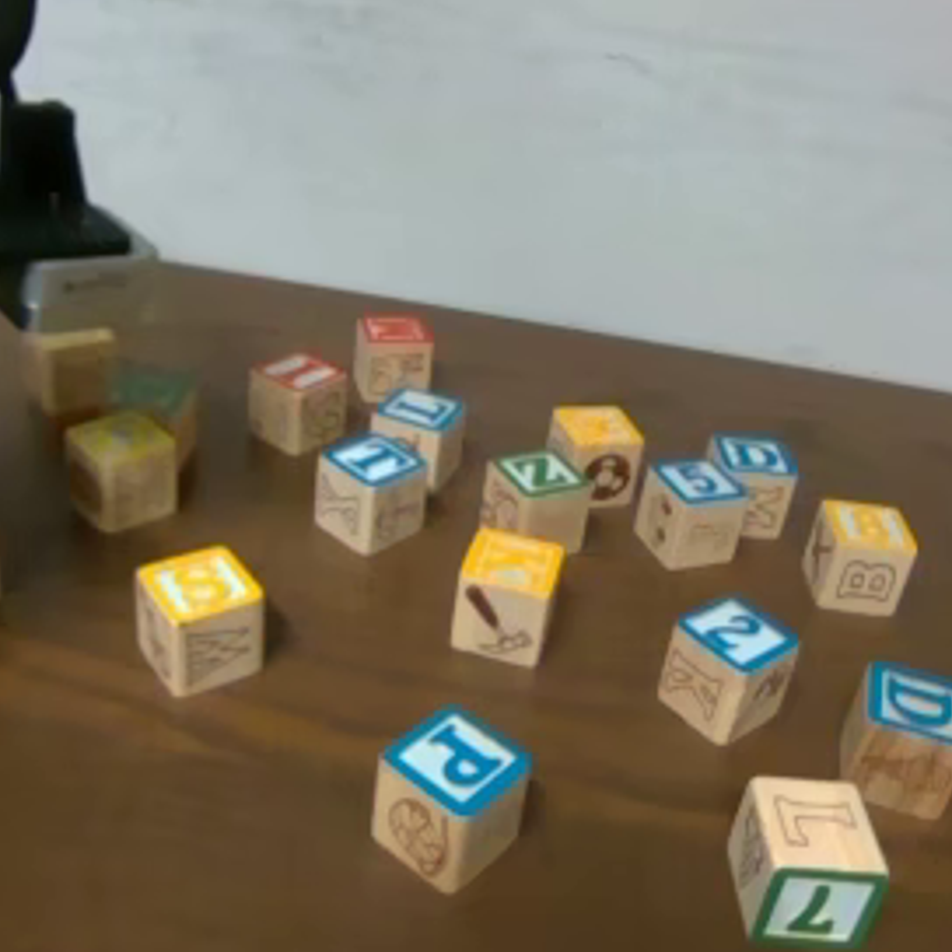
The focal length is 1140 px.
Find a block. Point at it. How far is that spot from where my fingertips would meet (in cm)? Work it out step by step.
Where the fingertips would meet: at (476, 898), depth ≈ 9.5 cm
Block: at (456, 768), depth ≈ 29.5 cm
Ahead = object depth - fingertip depth = 29.5 - 9.5 = 20.0 cm
Right of the fingertips ≈ -0.6 cm
Down from the fingertips ≈ 4.0 cm
Straight-line distance = √(ahead² + right² + down²) = √(20.0² + (-0.6)² + 4.0²) = 20.4 cm
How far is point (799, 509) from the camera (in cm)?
49.3
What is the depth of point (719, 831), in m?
0.329
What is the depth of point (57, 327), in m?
0.327
